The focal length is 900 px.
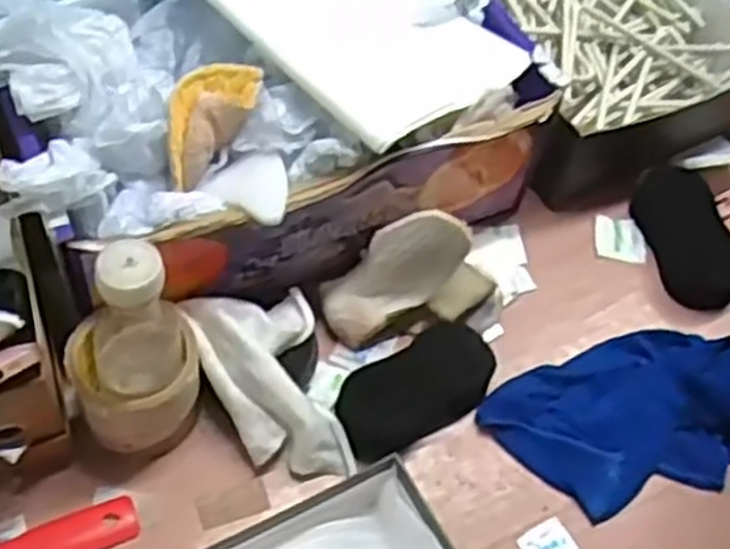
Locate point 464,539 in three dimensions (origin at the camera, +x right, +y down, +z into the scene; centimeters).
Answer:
(6.9, 18.6, 65.1)

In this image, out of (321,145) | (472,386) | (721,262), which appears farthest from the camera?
(721,262)

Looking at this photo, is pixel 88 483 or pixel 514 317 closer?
pixel 88 483

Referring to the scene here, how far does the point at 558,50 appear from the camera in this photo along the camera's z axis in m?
0.83

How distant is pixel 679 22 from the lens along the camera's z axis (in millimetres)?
883

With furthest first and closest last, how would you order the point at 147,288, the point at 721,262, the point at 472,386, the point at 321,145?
the point at 721,262, the point at 472,386, the point at 321,145, the point at 147,288

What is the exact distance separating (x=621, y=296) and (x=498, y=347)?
119 mm

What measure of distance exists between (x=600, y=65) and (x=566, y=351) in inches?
11.08

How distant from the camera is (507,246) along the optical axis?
78.9cm

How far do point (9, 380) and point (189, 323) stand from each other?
0.14 meters

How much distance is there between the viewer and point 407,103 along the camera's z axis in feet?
2.12

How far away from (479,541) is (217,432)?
204 millimetres

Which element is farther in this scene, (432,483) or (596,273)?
(596,273)

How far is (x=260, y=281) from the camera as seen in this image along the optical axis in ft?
2.30

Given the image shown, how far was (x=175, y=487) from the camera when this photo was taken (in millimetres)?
641

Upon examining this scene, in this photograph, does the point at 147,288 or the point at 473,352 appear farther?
the point at 473,352

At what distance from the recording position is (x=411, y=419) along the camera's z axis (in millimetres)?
691

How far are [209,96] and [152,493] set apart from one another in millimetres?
283

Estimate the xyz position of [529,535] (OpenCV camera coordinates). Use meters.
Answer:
(0.115, 0.183, 0.652)

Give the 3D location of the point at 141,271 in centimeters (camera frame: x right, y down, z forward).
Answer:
(-13.3, -0.2, 52.9)

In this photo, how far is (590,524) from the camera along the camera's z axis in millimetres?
662

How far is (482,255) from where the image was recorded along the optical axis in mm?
781

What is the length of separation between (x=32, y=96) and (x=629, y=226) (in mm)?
516
